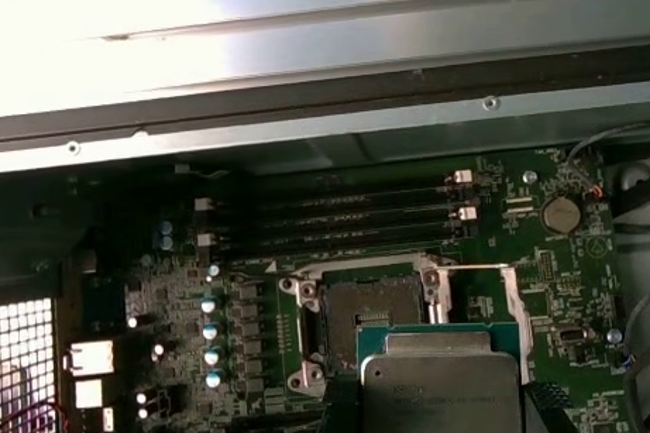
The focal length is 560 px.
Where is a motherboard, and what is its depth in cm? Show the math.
Position in the image: (257, 279)
Endpoints: (124, 310), (617, 292)
Size in the image = sqrt((617 - 124)^2 + (310 - 292)^2) = 493 px
Real size: about 28.5 cm
Depth = focal length * real size / size in the image = 560 * 28.5 / 493 = 32.4 cm
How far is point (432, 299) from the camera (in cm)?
31.3
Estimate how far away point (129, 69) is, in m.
0.347
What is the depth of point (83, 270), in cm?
30.2
